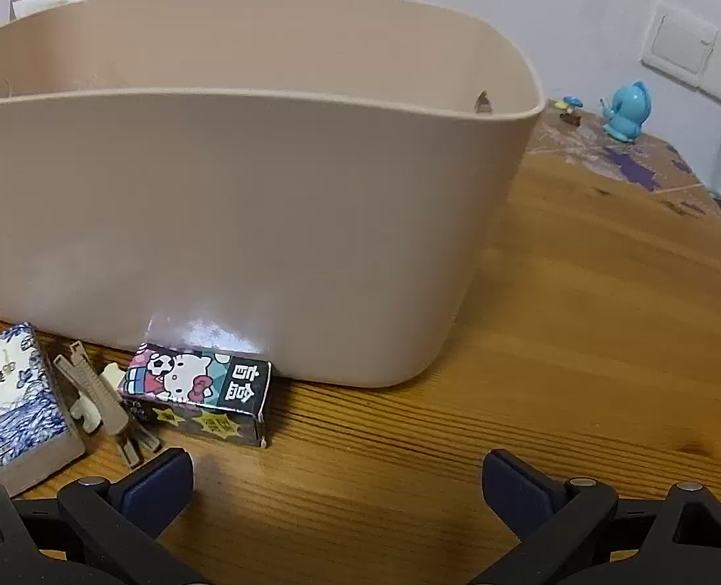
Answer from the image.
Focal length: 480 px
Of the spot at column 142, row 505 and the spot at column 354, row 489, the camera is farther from the spot at column 354, row 489.
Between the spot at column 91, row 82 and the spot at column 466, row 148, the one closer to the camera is the spot at column 466, row 148.
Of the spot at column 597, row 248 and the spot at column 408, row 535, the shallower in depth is the spot at column 408, row 535.
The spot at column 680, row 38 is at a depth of 0.432 m.
